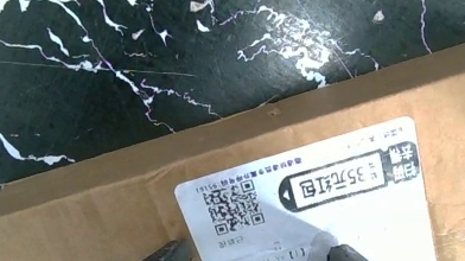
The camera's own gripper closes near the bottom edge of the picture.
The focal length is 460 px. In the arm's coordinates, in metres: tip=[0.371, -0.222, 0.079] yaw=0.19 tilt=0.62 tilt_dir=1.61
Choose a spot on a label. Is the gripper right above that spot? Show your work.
Label: pixel (266, 218)
Spot straight below the gripper: (255, 254)
Offset right in the picture: about 0.003 m
Offset up in the picture: about 0.013 m
Picture right, in the arm's axes = (cos(yaw), sin(yaw)) = (cos(0.19), sin(0.19)) = (0.982, 0.189)
Picture up, in the arm's axes = (-sin(yaw), cos(yaw)) = (-0.189, 0.982)
Move = offset right * picture right + offset up * picture up = 0.003 * (0.982, 0.189) + 0.013 * (-0.189, 0.982) = (0.000, 0.013) m
Goal = tip + move = (0.371, -0.222) + (0.000, 0.013) = (0.371, -0.209) m
Distance to move = sqrt(0.000^2 + 0.013^2) = 0.013 m
Lined up (within 0.02 m)? 0.013 < 0.02, so yes
